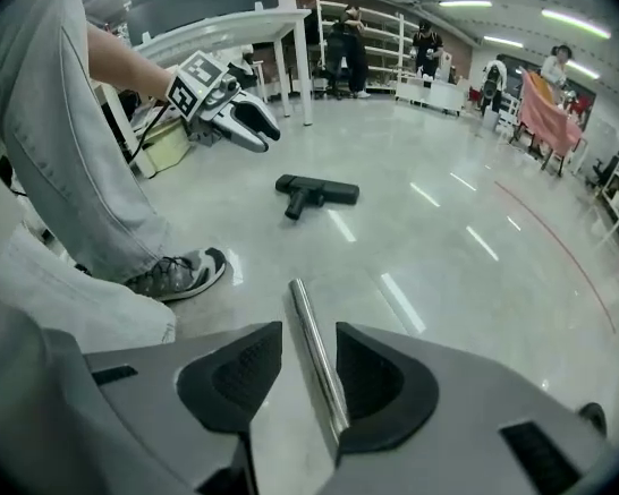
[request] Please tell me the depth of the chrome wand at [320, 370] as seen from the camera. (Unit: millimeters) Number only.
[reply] 218
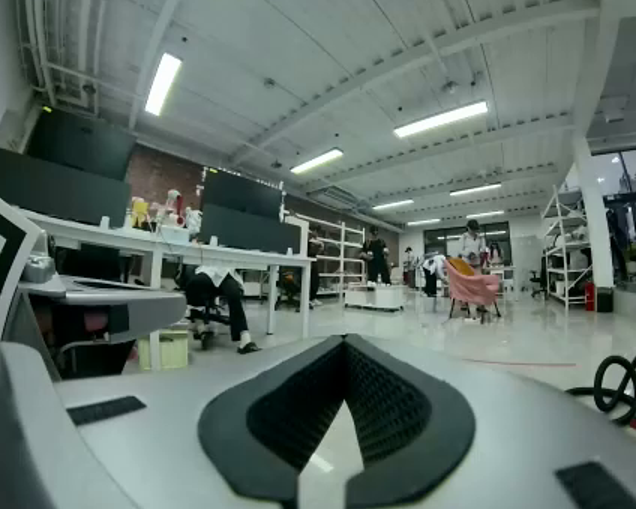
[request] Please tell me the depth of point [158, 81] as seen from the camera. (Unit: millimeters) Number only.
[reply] 1844
